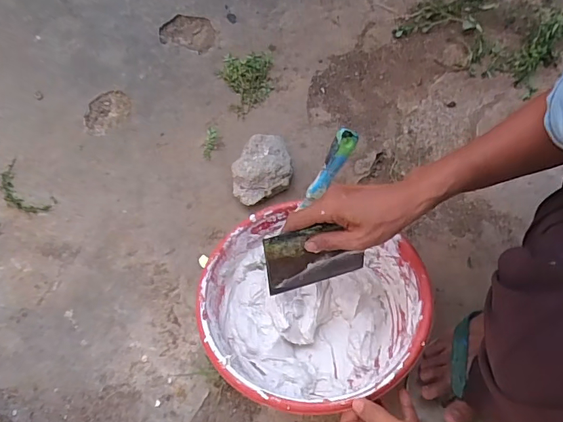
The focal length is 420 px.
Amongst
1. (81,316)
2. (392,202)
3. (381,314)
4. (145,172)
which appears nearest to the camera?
(392,202)

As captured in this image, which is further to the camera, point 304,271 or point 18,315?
point 18,315

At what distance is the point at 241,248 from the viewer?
55.5 cm

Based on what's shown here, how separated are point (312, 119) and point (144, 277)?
380mm

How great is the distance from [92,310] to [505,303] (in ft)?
1.751

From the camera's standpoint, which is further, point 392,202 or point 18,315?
point 18,315

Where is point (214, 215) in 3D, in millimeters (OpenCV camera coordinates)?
(-104, 7, 647)

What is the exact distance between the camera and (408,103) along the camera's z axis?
2.403 ft

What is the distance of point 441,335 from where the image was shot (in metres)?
0.536

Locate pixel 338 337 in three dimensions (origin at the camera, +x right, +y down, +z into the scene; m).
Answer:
(0.071, 0.159, 0.527)

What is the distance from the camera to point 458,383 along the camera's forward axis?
486 millimetres

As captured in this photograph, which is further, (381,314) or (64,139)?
(64,139)

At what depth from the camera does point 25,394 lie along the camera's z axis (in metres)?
0.536

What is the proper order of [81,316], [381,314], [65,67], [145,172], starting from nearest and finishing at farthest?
[381,314], [81,316], [145,172], [65,67]

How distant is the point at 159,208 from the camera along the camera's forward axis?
0.649 m

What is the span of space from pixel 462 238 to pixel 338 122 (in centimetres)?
27.6

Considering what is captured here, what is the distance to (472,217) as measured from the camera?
0.623m

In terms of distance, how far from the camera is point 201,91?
758 mm

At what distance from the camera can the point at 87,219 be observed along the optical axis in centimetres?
64.7

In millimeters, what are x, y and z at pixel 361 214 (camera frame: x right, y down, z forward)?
(77, 3, 403)

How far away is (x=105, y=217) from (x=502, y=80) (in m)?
0.708

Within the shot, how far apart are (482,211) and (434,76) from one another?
27.4cm

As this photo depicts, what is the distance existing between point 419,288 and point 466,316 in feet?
0.405
